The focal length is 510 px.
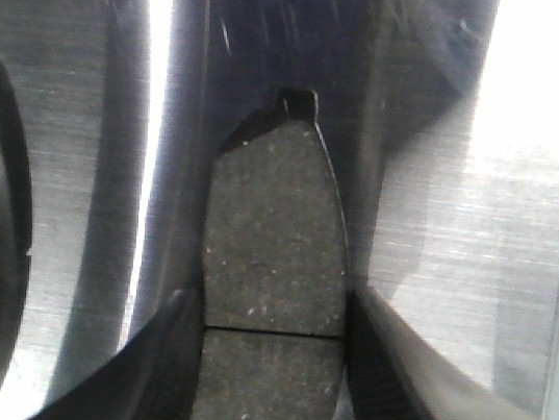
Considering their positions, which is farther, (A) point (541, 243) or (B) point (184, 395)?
(A) point (541, 243)

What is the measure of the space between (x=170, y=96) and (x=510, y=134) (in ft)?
0.269

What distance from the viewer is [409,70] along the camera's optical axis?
12.2 cm

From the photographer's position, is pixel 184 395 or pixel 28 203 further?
pixel 28 203

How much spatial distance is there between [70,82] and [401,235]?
0.295ft

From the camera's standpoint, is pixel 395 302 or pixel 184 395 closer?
pixel 184 395

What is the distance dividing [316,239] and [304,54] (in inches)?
1.75

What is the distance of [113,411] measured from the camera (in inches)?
3.13

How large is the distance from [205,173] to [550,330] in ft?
0.314

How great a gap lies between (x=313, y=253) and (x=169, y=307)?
1.37 inches

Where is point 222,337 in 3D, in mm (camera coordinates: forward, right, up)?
(120, -13, -29)

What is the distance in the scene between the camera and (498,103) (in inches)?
4.78

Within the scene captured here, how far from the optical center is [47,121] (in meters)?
0.128

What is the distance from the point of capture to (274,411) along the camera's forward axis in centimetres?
12.0

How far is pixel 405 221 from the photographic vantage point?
125 mm

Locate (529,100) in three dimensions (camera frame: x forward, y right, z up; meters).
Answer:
(0.121, 0.058, 0.026)

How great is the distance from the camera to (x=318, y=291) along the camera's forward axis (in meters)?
0.120

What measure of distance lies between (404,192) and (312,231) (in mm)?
25

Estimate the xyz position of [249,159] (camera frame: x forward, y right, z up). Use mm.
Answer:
(119, -7, 12)

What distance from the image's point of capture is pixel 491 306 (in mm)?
128

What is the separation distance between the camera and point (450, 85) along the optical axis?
0.122 meters
